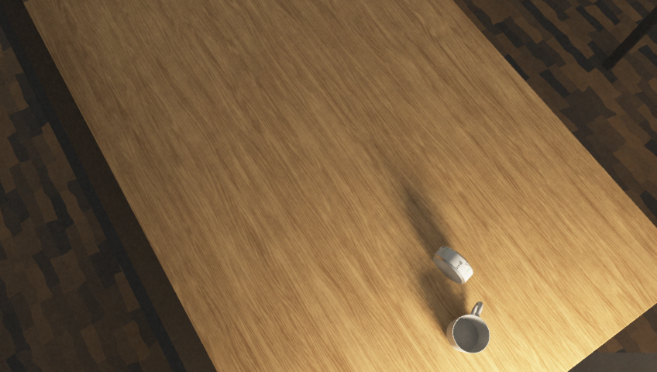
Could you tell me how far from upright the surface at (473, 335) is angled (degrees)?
about 89 deg
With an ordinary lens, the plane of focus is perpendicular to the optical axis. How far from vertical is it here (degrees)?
about 71 deg
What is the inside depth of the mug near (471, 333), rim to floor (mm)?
about 64 mm
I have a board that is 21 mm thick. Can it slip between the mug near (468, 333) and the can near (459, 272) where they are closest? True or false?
true
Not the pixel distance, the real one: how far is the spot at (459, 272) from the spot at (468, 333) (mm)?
about 143 mm
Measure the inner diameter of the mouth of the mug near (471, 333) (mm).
about 71 mm
